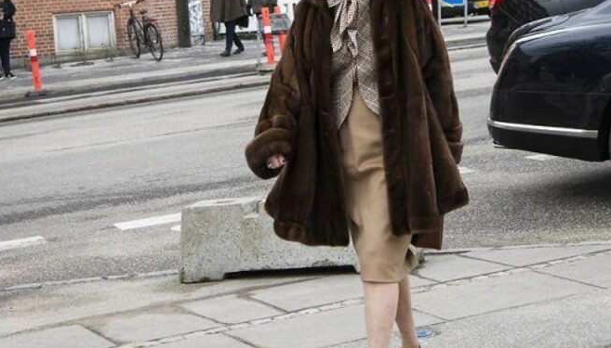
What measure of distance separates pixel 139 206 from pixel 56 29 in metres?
20.8

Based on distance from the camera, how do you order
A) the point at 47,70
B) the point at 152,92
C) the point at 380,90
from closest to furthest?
the point at 380,90, the point at 152,92, the point at 47,70

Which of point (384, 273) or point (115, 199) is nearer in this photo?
point (384, 273)

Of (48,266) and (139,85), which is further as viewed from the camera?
(139,85)

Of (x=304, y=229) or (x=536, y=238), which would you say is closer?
(x=304, y=229)

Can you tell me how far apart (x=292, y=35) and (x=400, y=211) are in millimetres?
768

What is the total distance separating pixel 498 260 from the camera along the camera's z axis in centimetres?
730

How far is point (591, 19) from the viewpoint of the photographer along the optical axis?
29.1ft

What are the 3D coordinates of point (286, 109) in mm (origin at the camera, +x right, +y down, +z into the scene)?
(-67, -233, 5001)

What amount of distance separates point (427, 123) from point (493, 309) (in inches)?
65.0

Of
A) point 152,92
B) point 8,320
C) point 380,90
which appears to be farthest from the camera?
point 152,92

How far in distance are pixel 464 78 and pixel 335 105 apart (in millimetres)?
12391

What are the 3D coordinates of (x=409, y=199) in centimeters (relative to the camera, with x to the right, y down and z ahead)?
(37, 9, 490)

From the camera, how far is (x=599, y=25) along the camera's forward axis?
8.73 m

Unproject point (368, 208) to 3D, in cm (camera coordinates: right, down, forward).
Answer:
(23, 13, 500)

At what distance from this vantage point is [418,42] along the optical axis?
195 inches

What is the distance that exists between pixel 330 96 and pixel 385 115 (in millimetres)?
242

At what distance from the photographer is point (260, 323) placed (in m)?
6.41

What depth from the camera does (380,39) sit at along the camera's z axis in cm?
491

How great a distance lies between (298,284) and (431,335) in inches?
56.4

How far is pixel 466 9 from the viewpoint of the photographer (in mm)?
29367

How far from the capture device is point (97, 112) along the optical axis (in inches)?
742

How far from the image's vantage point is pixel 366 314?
5.06m
